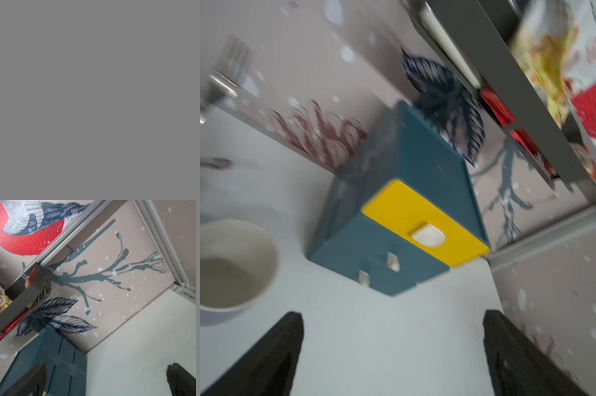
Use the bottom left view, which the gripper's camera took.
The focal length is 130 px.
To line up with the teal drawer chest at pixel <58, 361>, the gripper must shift left.
